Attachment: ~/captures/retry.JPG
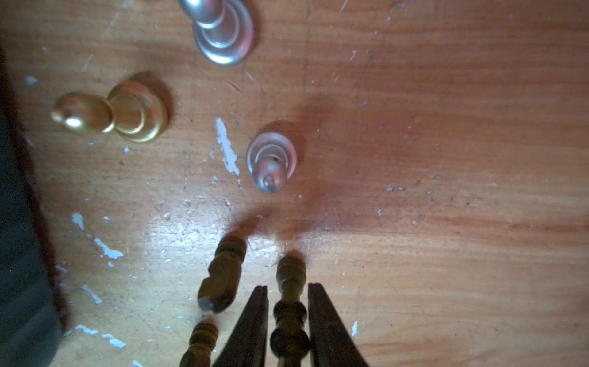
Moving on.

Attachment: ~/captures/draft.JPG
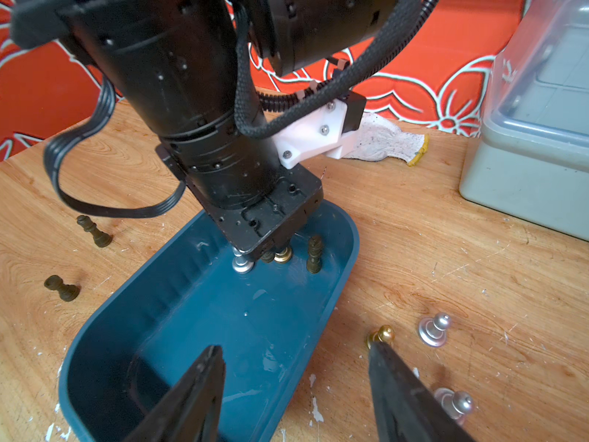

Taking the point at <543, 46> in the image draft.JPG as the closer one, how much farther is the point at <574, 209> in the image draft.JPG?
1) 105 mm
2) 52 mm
2
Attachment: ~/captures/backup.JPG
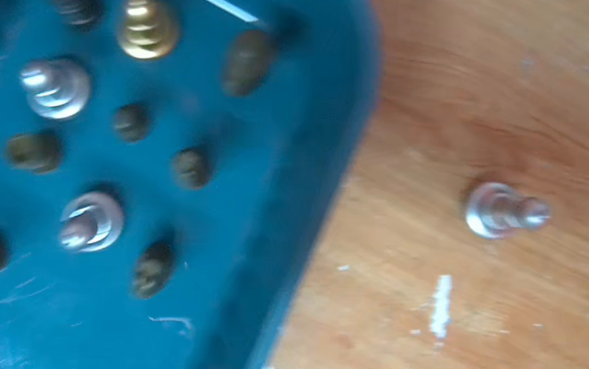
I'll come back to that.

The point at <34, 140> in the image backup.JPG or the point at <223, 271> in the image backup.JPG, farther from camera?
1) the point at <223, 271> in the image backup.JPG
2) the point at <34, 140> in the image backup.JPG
1
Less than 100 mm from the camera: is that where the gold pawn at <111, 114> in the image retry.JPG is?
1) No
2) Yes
2
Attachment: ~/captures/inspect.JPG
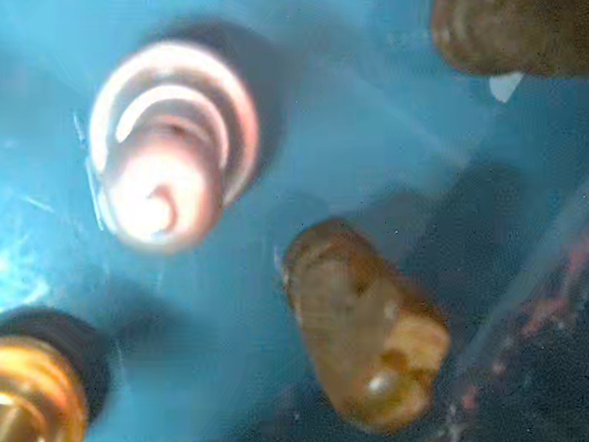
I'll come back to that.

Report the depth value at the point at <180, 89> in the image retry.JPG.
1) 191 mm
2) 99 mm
2
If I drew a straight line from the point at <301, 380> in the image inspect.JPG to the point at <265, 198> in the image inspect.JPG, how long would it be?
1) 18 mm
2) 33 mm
2
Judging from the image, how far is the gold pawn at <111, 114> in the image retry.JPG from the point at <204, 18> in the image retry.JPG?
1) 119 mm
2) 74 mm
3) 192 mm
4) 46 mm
4
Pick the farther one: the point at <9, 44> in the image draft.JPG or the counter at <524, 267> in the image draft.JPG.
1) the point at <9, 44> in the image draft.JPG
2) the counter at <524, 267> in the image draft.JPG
1
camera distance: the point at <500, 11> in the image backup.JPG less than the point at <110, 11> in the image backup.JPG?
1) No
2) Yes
1
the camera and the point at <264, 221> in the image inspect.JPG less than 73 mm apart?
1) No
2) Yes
1
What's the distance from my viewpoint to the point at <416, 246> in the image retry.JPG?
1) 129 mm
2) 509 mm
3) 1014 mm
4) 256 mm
1
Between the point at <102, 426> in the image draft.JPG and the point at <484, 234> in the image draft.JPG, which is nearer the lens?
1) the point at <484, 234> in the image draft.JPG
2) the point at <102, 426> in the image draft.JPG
2
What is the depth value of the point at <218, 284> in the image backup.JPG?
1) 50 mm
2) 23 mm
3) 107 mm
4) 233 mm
4
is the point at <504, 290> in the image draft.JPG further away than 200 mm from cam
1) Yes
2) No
1
